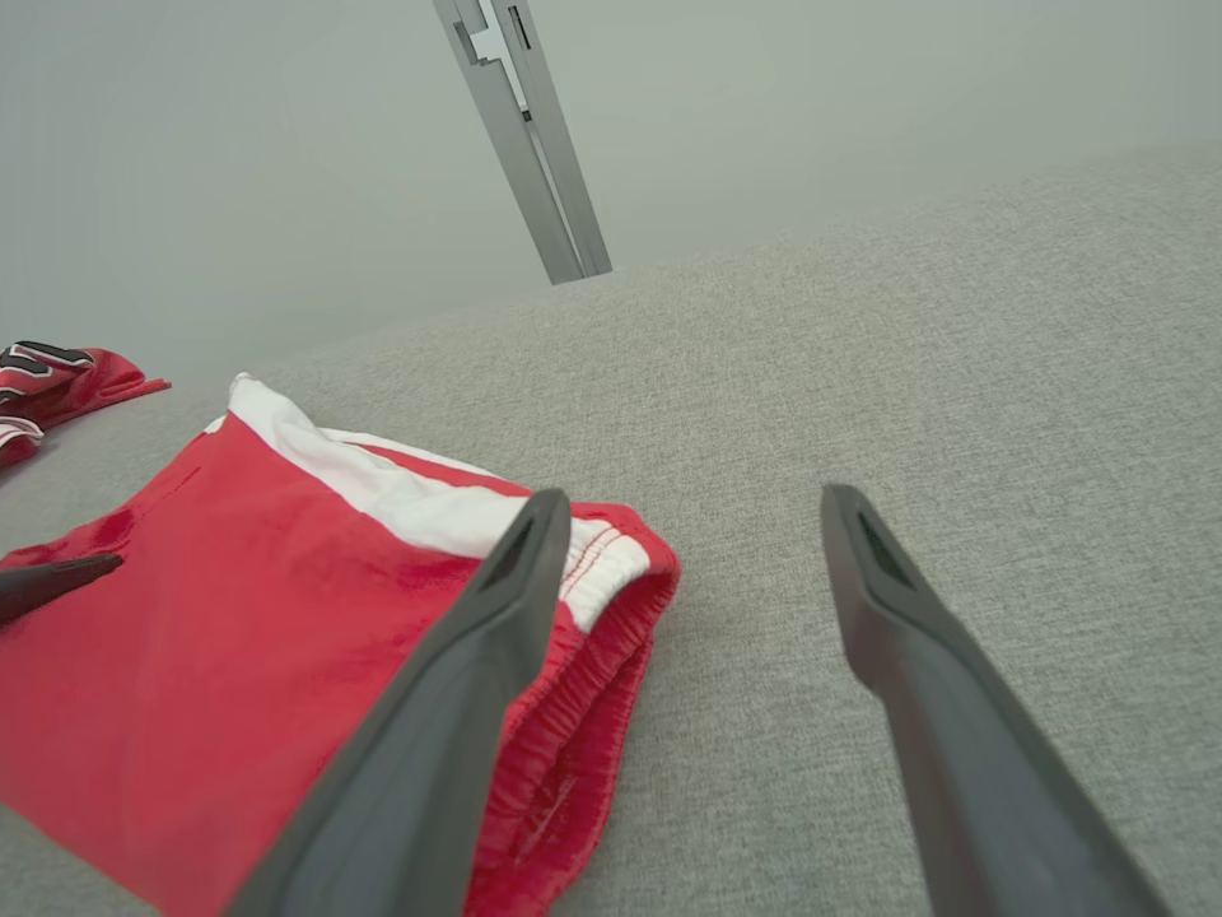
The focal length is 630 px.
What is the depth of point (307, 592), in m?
0.207
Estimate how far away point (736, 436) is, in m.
0.244
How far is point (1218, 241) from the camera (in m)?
0.275
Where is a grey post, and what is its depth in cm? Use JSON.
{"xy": [525, 139], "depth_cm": 62.3}
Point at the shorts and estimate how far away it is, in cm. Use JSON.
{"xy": [239, 613], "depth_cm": 20.9}
